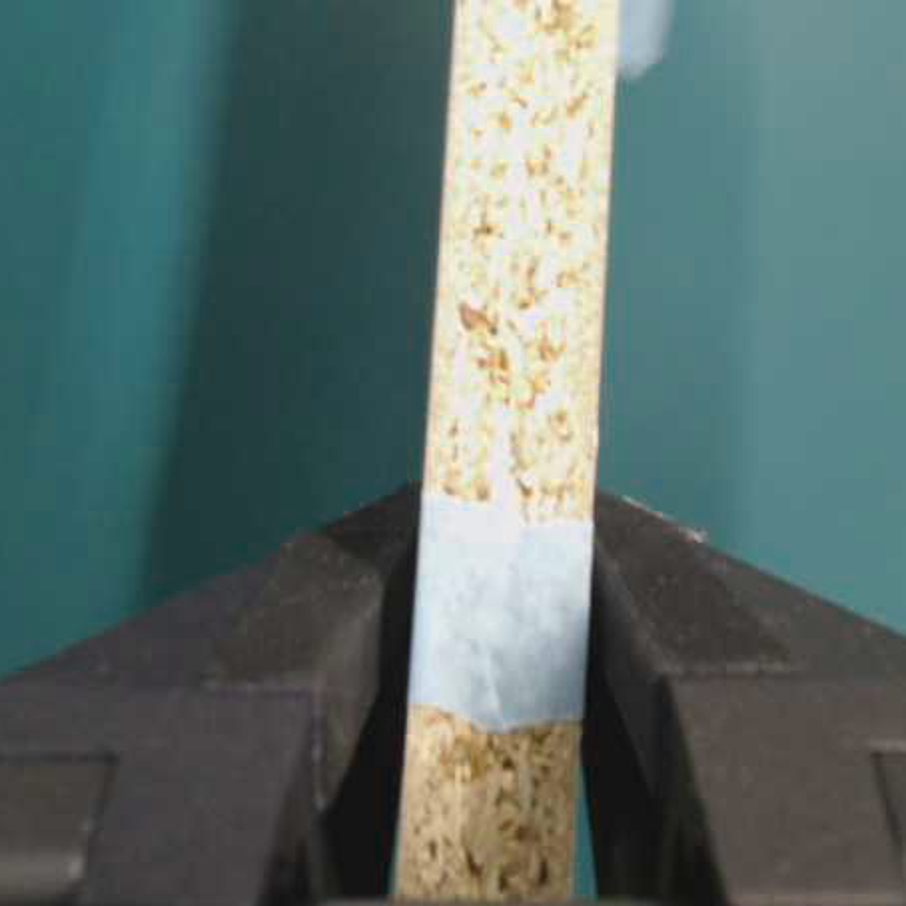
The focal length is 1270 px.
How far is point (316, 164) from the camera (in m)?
0.186
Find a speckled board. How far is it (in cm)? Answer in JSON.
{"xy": [521, 260], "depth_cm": 12.3}
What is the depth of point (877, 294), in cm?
17.1
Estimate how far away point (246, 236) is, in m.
0.188
